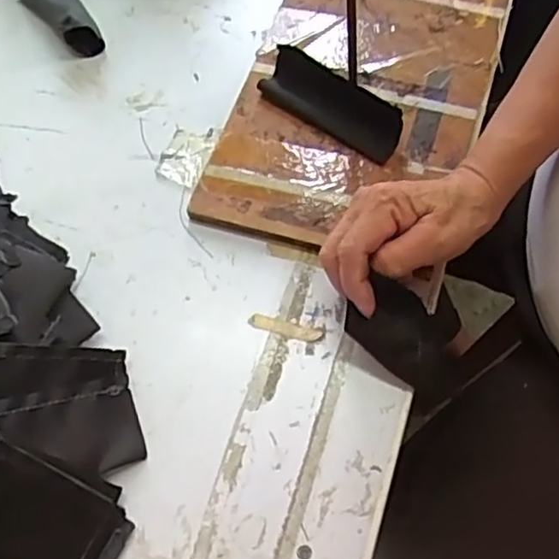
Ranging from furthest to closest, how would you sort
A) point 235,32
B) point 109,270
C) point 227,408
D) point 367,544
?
point 235,32, point 109,270, point 227,408, point 367,544

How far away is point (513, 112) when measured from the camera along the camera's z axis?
41.4 centimetres

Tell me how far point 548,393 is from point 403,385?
0.435 ft

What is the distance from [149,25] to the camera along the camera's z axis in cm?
56.5

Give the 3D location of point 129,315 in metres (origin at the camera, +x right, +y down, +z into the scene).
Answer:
(-0.102, 0.025, 0.448)

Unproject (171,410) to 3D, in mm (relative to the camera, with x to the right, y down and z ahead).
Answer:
(-69, 84, 419)

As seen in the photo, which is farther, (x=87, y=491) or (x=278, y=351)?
(x=278, y=351)

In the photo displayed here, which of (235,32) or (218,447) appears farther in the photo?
(235,32)

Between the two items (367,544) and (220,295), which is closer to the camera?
(367,544)

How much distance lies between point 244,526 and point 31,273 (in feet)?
0.683

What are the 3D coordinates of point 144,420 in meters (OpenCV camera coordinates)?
(-0.085, 0.089, 0.415)

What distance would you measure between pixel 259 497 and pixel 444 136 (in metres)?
0.283

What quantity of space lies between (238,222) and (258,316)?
0.234ft

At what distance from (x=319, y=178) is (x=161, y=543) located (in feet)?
0.859

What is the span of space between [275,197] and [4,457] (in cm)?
24.0

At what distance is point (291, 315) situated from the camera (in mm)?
438

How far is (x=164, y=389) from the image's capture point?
42.5 centimetres

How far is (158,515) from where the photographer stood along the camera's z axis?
388 mm

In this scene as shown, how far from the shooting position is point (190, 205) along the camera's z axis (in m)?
0.471

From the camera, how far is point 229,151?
0.488 meters

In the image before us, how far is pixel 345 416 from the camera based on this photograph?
0.405 meters

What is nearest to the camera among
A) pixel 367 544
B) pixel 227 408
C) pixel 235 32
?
pixel 367 544

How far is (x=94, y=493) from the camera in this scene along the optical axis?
0.381 m
